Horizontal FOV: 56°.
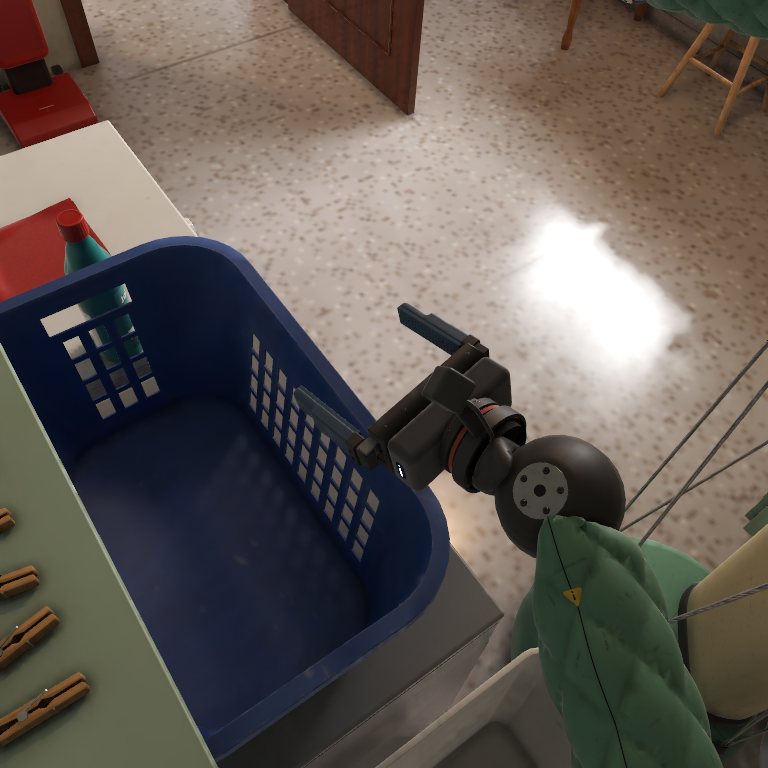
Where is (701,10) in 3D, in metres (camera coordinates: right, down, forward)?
(0.429, -0.504, 0.983)

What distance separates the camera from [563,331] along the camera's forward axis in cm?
233.1

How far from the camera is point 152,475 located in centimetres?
103.8

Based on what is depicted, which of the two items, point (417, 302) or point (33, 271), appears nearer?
point (33, 271)

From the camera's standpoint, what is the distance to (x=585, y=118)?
2.976m

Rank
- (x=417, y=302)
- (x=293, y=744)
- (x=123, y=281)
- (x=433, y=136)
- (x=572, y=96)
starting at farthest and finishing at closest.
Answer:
1. (x=572, y=96)
2. (x=433, y=136)
3. (x=417, y=302)
4. (x=123, y=281)
5. (x=293, y=744)

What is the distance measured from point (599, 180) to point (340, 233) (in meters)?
1.024

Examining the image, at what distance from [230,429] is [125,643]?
0.620 metres

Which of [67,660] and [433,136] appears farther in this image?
[433,136]

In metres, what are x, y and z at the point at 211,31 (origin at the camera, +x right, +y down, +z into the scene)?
(-0.761, -1.555, 3.210)

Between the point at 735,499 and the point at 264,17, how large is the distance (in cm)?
280.0

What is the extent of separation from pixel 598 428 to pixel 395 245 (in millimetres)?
930

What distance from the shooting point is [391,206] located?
262.5 cm

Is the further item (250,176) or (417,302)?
(250,176)

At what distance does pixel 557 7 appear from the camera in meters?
3.460

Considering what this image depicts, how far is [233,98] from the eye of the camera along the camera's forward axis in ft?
9.658

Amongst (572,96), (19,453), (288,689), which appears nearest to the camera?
(19,453)

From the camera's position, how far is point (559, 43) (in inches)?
129.28

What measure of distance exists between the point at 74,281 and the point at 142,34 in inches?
108.76

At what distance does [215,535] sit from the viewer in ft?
3.252

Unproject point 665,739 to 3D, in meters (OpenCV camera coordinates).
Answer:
(0.157, 0.198, 0.406)

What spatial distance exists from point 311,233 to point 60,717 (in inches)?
86.74

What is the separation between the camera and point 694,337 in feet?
7.683
